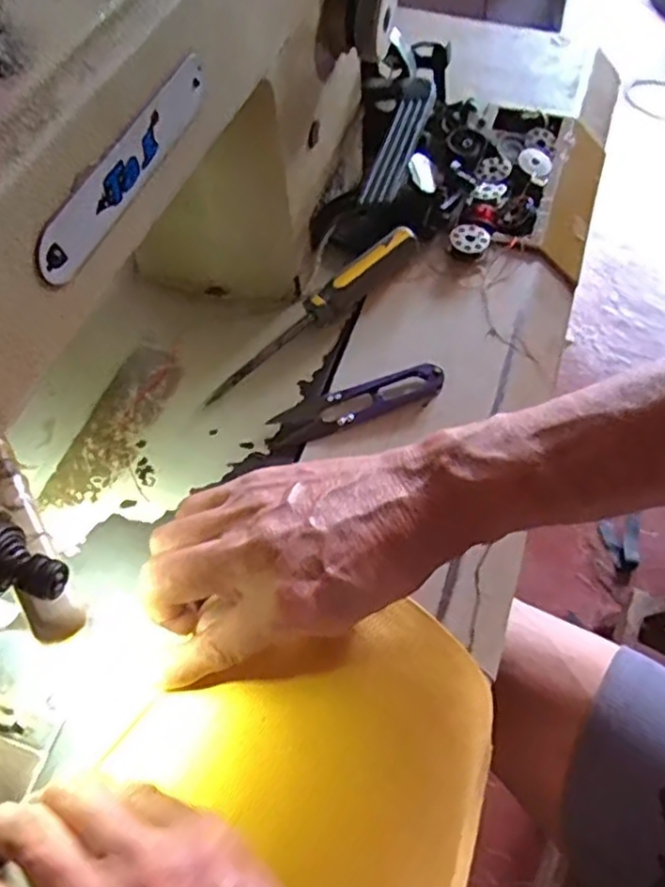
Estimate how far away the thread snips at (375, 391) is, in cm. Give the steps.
Edges: (269, 440), (444, 382)
True size across the view ≈ 10.3 cm
Size in pixels = √((444 − 269)² + (440 − 382)²) = 184 px
Focal length ≈ 700 px
Depth = focal length × true size ÷ size in pixels = 700 × 10.3 ÷ 184 = 39.2 cm
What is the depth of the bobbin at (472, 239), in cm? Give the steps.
Edges: (448, 240), (491, 240)
True size across the view ≈ 2.8 cm
Size in pixels = 491 − 448 = 43 px
Depth = focal length × true size ÷ size in pixels = 700 × 2.8 ÷ 43 = 45.6 cm
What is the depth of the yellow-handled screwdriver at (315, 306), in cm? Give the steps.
Edges: (205, 403), (417, 239)
True size across the view ≈ 15.9 cm
Size in pixels = √((417 − 205)² + (403 − 239)²) = 268 px
Depth = focal length × true size ÷ size in pixels = 700 × 15.9 ÷ 268 = 41.5 cm
